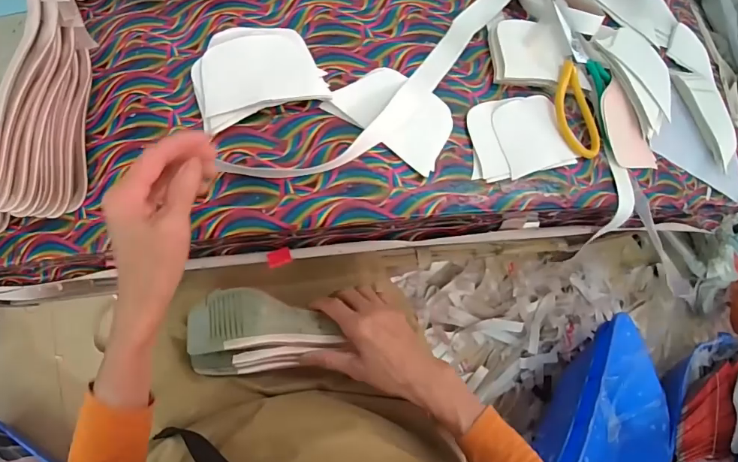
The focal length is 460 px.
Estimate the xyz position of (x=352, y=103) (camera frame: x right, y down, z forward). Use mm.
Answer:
(-11, -120, 428)

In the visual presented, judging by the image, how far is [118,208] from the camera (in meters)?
0.278

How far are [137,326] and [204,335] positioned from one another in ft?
0.593

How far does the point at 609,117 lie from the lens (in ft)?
1.538

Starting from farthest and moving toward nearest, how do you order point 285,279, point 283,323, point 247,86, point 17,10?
1. point 285,279
2. point 283,323
3. point 247,86
4. point 17,10

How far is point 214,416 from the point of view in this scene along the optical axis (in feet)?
1.487

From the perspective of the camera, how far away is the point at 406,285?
1123 mm

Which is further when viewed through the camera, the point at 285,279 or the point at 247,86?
the point at 285,279

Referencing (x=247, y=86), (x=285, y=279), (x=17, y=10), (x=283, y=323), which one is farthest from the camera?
(x=285, y=279)

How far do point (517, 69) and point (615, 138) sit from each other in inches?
5.51

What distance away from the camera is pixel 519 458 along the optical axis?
0.389 m

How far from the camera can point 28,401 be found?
971 millimetres

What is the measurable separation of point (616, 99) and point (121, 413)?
0.596 metres

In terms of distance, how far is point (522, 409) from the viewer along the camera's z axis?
1107 millimetres

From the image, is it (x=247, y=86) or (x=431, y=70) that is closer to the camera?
(x=247, y=86)

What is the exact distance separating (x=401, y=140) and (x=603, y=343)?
81.3cm

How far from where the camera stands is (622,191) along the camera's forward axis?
18.87 inches

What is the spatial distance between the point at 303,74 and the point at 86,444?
1.254 ft

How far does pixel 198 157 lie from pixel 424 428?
37.0 cm

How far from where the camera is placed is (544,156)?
1.510 ft

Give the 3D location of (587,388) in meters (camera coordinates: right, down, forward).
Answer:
(0.489, 0.302, 0.872)

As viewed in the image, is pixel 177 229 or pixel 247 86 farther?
pixel 247 86

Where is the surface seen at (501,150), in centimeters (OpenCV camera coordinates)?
(13.7, -8.2, 45.1)
